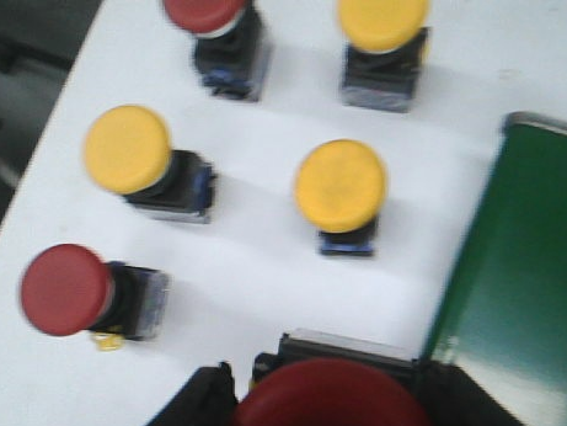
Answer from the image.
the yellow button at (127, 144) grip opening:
4 centimetres
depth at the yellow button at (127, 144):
25 centimetres
